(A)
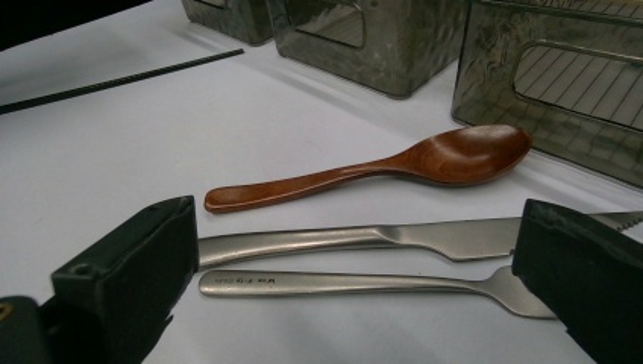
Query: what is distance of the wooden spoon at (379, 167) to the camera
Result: Approx. 183 millimetres.
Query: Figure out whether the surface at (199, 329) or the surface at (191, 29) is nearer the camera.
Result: The surface at (199, 329).
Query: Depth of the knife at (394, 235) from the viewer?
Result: Approx. 160 millimetres.
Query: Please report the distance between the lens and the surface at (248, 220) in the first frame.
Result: Approx. 183 millimetres.
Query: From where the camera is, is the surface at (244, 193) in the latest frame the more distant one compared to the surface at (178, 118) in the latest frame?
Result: No.
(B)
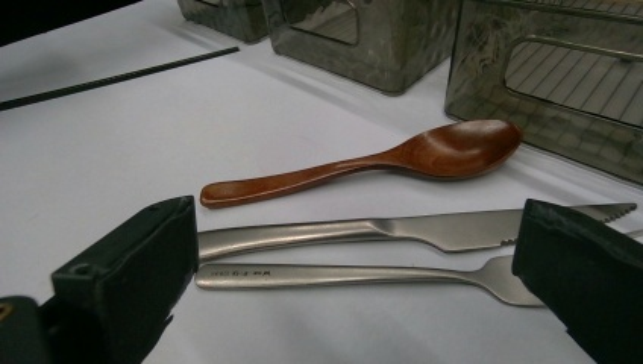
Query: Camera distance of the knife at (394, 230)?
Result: Approx. 162 millimetres.
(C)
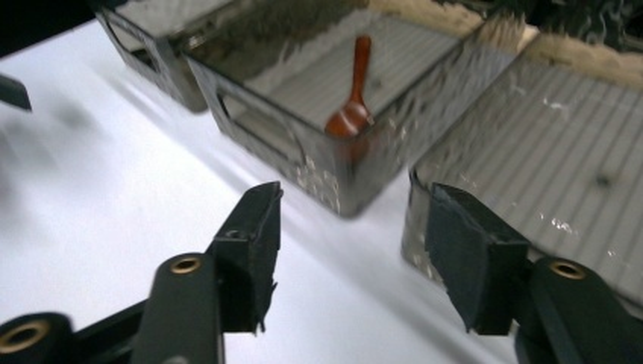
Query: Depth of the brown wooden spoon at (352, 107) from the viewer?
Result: Approx. 248 millimetres.
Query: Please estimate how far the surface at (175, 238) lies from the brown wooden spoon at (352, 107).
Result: Approx. 157 millimetres.
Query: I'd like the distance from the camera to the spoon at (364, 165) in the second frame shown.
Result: Approx. 186 millimetres.
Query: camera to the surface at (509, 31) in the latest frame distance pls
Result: Approx. 257 millimetres.
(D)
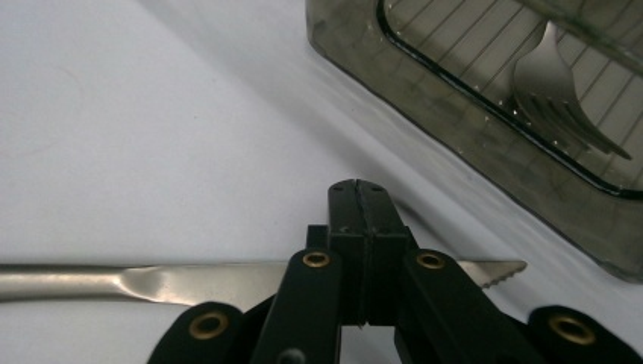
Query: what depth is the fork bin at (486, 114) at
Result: Approx. 94 millimetres.
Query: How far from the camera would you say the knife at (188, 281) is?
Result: Approx. 103 millimetres.
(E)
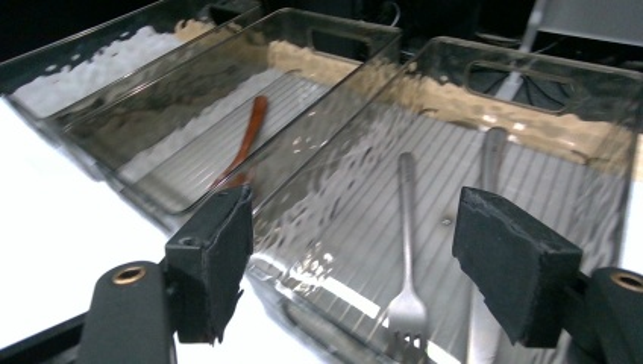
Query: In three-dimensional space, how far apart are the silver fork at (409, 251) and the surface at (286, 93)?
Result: Approx. 244 millimetres.
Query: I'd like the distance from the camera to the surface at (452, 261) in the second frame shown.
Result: Approx. 149 millimetres.
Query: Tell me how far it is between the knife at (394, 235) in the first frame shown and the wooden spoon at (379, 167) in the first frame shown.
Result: Approx. 41 millimetres.
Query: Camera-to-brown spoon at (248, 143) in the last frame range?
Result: Approx. 317 millimetres.
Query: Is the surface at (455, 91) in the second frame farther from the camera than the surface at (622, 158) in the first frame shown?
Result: Yes.
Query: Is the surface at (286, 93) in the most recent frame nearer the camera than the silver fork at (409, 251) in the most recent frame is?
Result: No.
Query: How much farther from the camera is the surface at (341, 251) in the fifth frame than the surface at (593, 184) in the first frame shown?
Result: 70 millimetres.
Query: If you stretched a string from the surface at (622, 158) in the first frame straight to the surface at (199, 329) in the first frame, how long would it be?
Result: Approx. 216 millimetres.
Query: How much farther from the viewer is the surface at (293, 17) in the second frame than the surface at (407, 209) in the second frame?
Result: Approx. 100 millimetres.
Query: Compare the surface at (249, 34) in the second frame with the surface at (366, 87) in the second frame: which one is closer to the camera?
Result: The surface at (366, 87) in the second frame.
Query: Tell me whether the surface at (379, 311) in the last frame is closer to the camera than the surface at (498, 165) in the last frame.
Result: Yes.
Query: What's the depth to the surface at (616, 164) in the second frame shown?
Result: Approx. 166 millimetres.
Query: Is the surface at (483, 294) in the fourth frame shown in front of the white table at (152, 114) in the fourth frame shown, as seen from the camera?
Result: Yes.
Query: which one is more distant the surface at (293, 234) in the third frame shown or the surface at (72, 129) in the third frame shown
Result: The surface at (72, 129) in the third frame shown.
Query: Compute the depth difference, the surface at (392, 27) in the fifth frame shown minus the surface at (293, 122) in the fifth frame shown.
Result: Approx. 84 millimetres.
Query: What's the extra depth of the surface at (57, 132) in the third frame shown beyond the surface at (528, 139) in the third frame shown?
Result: Approx. 66 millimetres.
